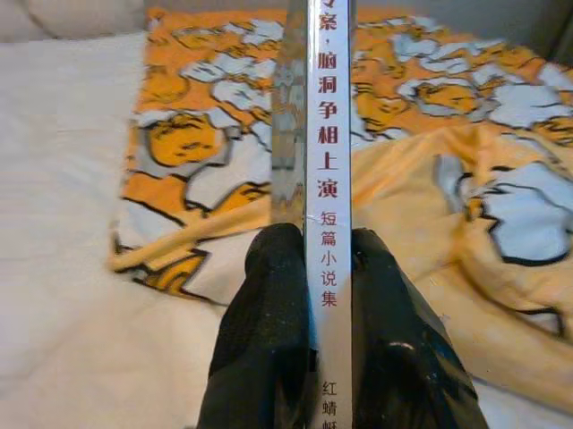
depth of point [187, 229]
It's about 35.1cm away.

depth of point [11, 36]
It's about 86.8cm away.

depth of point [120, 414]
It's about 25.2cm away.

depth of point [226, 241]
It's about 33.3cm away.

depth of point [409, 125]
It's about 55.5cm away.

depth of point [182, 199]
It's about 41.1cm away.

